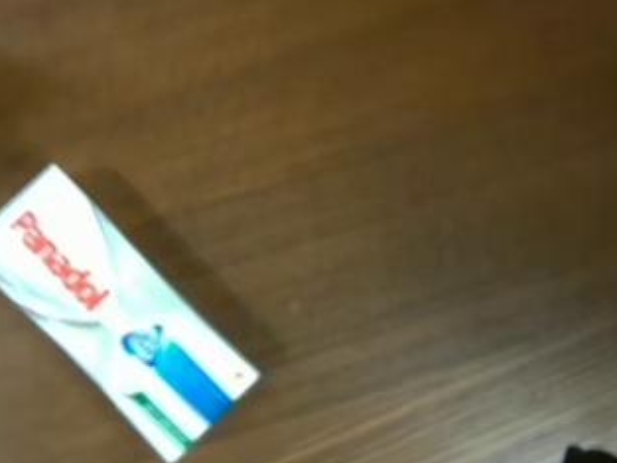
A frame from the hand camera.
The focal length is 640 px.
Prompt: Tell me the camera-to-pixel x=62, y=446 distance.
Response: 26.8 cm

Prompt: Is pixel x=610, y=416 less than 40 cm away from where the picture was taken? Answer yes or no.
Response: Yes

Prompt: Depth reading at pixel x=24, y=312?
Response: 26.8 cm

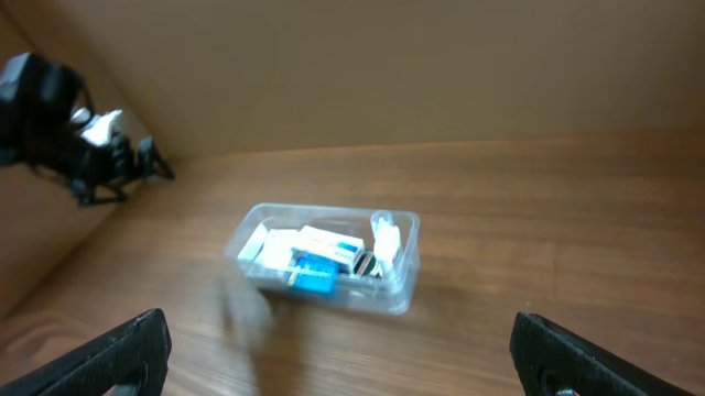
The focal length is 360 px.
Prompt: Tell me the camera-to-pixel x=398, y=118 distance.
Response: 80.4 cm

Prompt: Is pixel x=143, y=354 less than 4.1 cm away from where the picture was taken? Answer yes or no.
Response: No

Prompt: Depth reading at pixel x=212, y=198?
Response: 91.7 cm

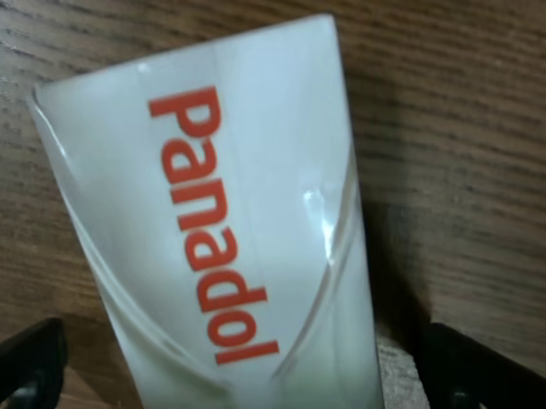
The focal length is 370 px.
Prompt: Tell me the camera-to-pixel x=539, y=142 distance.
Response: 9.0 cm

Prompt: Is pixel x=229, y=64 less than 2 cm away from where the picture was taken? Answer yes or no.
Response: No

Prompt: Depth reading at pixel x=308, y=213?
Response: 6.2 cm

